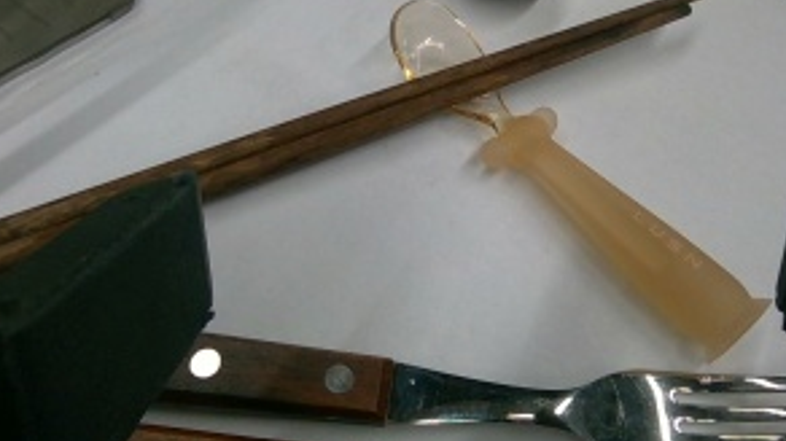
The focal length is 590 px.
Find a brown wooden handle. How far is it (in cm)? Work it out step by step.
Position in the image: (316, 383)
Edges: (274, 408), (282, 344)
Size in pixels = √((282 - 274)² + (408 - 344)²) = 64 px
Actual size ≈ 1.2 cm
Distance from the camera = focal length × actual size / size in pixels = 590 × 1.2 / 64 = 11.1 cm
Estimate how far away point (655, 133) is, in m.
0.185
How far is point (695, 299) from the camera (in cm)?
14.0
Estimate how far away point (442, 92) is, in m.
0.174
